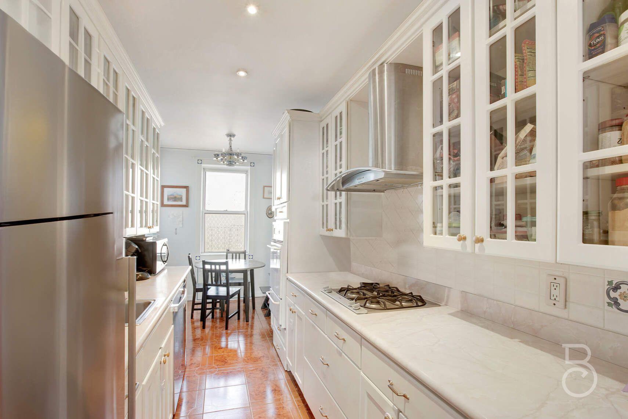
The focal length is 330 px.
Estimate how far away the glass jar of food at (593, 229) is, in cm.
87.6
